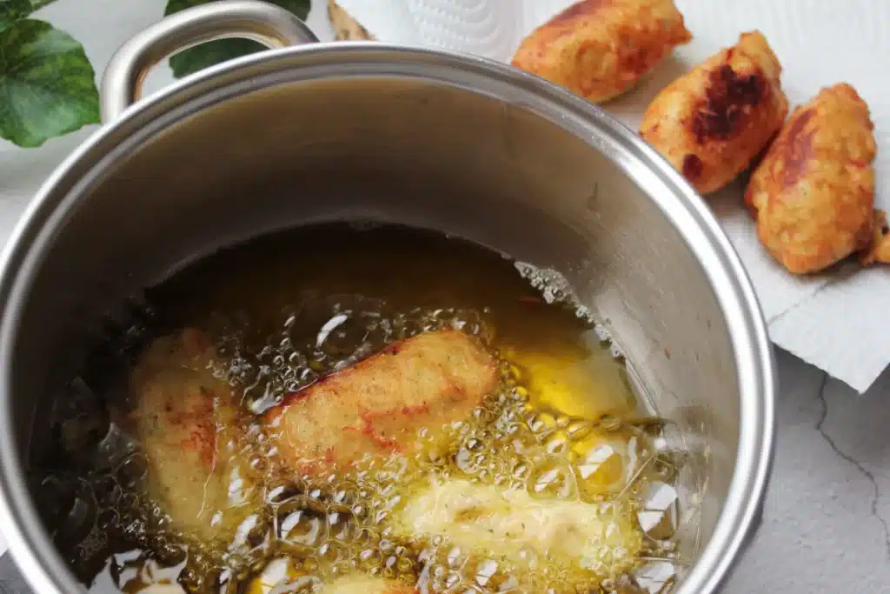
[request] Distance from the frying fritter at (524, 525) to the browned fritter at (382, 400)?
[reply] 57 millimeters
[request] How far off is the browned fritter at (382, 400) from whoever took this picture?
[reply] 381 millimeters
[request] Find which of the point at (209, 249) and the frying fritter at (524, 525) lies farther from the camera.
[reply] The point at (209, 249)
